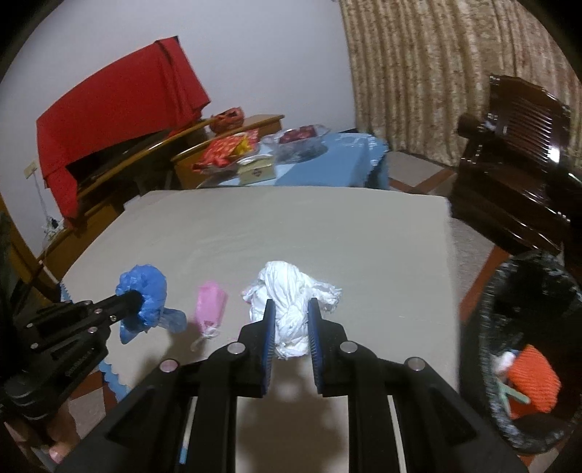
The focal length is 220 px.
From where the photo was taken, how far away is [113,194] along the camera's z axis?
1.090m

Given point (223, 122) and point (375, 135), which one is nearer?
point (223, 122)

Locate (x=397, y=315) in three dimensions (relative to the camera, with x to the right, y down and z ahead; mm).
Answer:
(147, 93, 277)

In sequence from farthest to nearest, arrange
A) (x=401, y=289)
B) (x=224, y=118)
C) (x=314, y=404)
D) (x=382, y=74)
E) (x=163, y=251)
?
(x=382, y=74) → (x=224, y=118) → (x=163, y=251) → (x=401, y=289) → (x=314, y=404)

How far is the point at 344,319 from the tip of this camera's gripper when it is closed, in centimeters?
19.1

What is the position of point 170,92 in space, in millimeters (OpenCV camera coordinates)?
(-732, -943, 962)

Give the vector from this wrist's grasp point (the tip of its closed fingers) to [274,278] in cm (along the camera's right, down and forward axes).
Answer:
(-1.1, -1.9, 0.2)

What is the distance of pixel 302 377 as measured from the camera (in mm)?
243

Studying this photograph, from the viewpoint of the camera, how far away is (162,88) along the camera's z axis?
95.0cm

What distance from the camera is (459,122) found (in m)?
0.788

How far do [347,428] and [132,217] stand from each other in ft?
3.366

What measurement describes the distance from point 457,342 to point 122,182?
1731 millimetres

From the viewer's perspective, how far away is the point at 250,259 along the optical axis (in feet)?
1.404

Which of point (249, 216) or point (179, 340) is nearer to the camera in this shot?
point (179, 340)

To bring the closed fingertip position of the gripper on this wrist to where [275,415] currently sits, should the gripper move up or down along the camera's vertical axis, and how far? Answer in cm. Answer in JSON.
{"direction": "down", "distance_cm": 16.2}

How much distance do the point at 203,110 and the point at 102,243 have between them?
4.341 feet

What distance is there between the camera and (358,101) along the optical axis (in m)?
2.098

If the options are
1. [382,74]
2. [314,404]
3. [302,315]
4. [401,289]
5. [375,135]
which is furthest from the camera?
[375,135]

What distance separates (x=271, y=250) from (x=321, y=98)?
2190 millimetres

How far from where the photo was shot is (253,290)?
144 millimetres

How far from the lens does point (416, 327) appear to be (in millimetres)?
254

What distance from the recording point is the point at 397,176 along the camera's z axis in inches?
63.19

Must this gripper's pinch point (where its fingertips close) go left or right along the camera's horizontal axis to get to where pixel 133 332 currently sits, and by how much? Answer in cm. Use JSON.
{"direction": "left", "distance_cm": 15.1}

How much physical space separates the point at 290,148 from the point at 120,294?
0.707 m

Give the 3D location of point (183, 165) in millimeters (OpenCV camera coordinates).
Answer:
(-671, -510, 1203)

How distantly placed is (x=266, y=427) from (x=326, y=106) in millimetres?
2527

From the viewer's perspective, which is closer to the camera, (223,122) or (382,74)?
(223,122)
